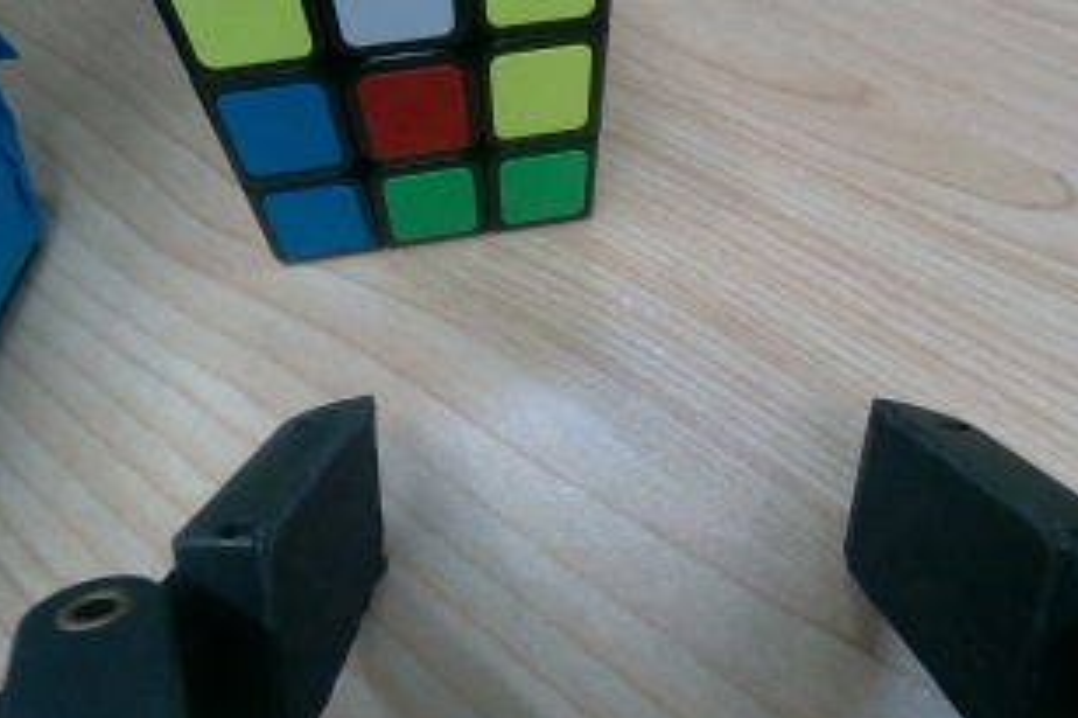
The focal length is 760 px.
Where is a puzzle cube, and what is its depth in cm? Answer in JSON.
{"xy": [404, 110], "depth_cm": 10.9}
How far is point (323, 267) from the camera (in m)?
0.131
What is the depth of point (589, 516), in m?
0.108
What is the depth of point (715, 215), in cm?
13.6
